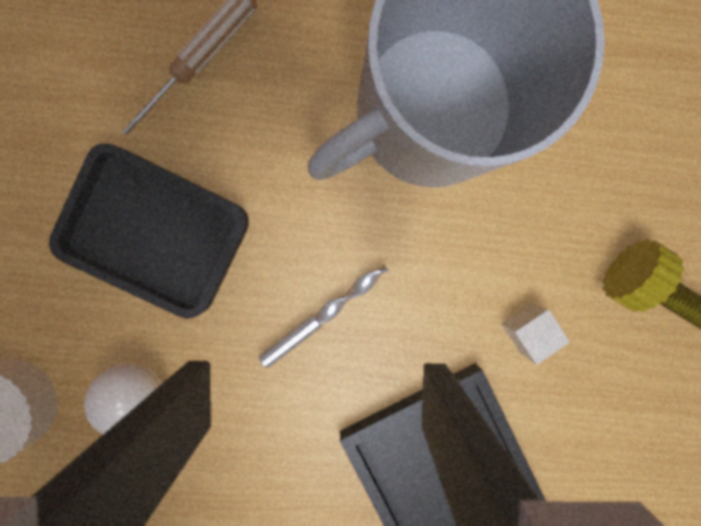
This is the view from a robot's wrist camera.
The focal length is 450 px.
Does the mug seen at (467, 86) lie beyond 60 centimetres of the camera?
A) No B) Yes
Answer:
A
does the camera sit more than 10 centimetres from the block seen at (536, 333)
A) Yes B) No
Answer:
A
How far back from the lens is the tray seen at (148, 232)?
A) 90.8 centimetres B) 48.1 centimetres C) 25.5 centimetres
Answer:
C
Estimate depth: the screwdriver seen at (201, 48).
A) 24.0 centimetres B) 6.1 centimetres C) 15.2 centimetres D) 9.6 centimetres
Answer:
A
